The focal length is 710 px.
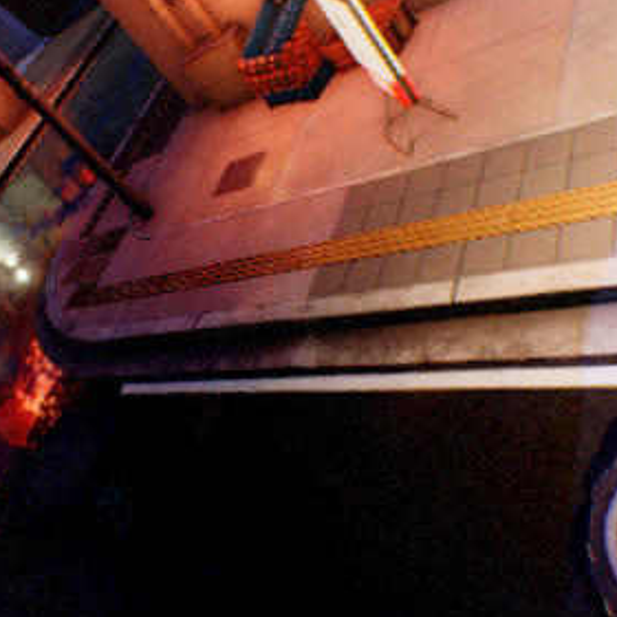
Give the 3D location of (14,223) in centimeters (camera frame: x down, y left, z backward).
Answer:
(-177, 612, -1366)

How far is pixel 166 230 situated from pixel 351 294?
11.8 ft

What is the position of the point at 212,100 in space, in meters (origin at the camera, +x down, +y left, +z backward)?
(-3.09, 1.44, -10.16)

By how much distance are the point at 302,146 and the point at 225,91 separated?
230cm

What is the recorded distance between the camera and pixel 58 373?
8687 mm

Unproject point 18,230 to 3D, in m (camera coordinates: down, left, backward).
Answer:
(-1.57, 5.82, -13.22)

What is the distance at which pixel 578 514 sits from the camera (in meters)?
4.45

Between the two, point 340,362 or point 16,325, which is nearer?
point 340,362

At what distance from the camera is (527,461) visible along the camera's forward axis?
4791mm

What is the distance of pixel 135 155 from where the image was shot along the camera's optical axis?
37.3 feet

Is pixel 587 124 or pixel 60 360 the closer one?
pixel 587 124

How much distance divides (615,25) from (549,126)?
1.20m

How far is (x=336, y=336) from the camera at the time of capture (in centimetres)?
635

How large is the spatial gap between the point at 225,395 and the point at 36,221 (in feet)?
26.6

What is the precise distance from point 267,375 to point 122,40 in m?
14.8

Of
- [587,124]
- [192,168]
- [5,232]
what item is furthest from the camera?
[5,232]

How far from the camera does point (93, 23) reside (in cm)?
2112

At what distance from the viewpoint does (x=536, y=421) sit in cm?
493

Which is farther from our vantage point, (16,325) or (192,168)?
(16,325)

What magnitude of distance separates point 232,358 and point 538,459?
9.99ft

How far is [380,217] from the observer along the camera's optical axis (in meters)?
6.72

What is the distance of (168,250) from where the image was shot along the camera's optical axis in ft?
28.3

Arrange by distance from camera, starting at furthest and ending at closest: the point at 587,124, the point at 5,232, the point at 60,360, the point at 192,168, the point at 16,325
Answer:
the point at 5,232, the point at 16,325, the point at 192,168, the point at 60,360, the point at 587,124
